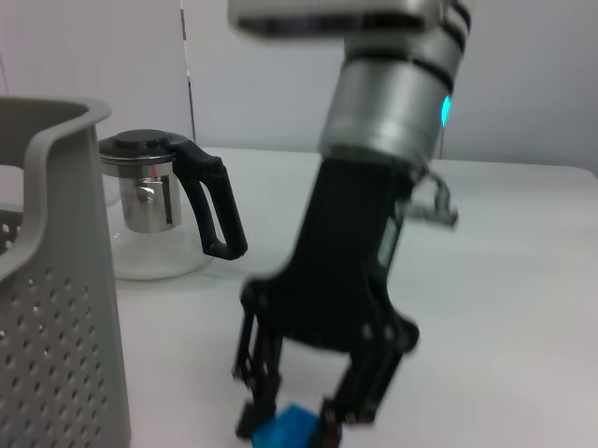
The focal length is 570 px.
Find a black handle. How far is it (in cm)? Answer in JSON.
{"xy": [193, 167], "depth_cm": 46.8}
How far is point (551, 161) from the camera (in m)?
0.811
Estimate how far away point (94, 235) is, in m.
0.255
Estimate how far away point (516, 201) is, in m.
0.670
